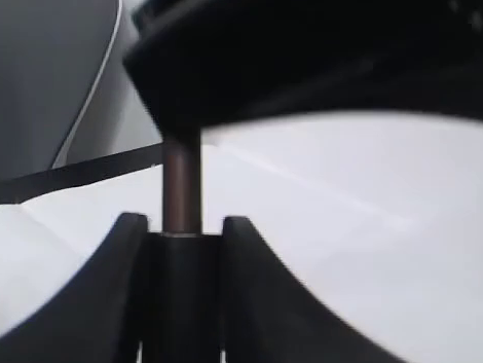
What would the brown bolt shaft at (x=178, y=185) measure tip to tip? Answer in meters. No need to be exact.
I make the brown bolt shaft at (x=178, y=185) about 0.02 meters.

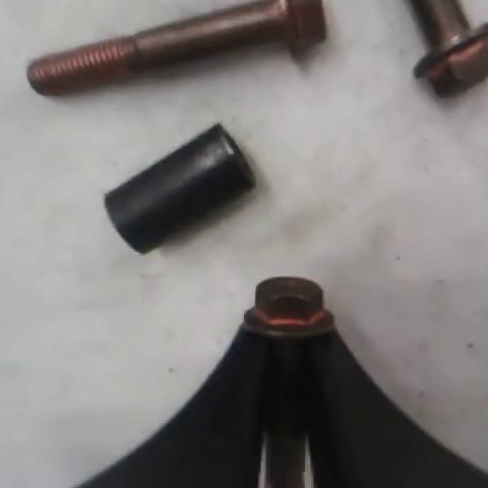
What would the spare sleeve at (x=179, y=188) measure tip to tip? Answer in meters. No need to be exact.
I make the spare sleeve at (x=179, y=188) about 0.04 meters.

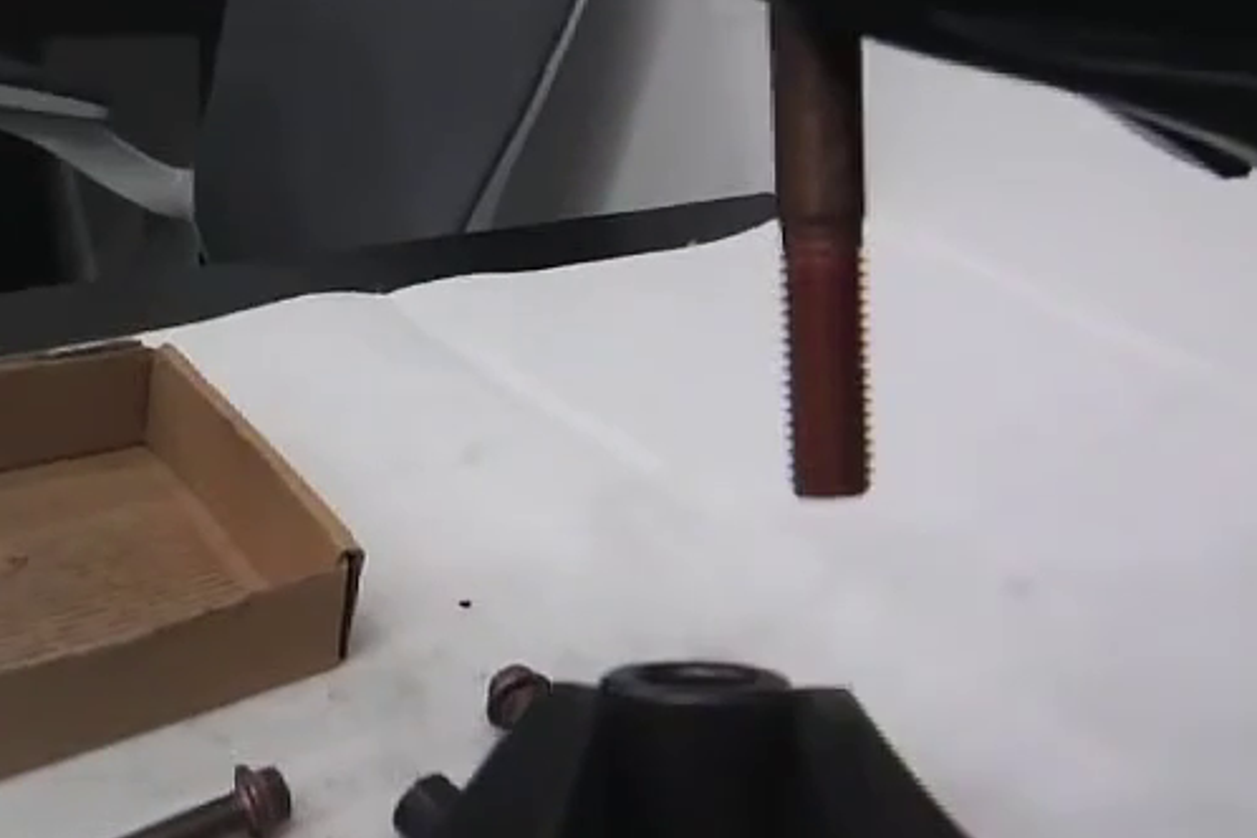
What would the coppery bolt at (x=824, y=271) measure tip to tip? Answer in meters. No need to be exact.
I make the coppery bolt at (x=824, y=271) about 0.05 meters.

